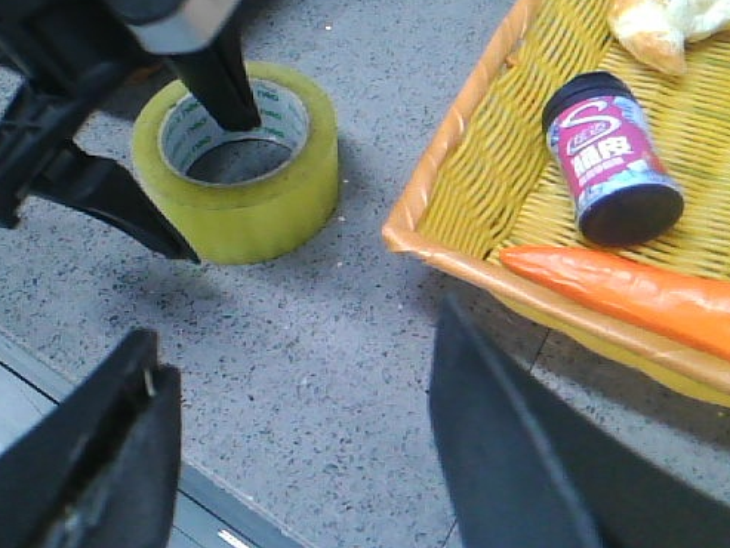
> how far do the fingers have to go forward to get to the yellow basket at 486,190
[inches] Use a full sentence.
For the fingertips to be even with the yellow basket at 486,190, the arm must advance 9.4 in.
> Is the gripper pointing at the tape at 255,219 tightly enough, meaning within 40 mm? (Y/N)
N
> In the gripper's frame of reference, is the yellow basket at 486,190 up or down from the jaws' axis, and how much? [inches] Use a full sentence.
The TCP, moving up or down in the gripper's own frame to center on the yellow basket at 486,190, needs to go 2.5 in down.
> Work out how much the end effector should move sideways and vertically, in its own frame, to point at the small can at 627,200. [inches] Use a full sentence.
To line the gripper up with the small can at 627,200 in its own frame, it should move 6.0 in to the right and 2.2 in down.
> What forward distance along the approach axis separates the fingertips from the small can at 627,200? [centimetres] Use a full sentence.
The forward distance from the fingertips along the tool axis to the small can at 627,200 is 21.3 cm.
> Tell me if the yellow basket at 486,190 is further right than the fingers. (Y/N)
Y
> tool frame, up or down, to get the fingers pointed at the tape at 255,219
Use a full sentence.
For pointing at the tape at 255,219, the required vertical shift in the gripper frame is down.
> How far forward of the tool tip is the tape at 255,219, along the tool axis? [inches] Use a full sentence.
Depth-wise, along the approach, the tape at 255,219 lies in front of the fingers by 9.2 in.
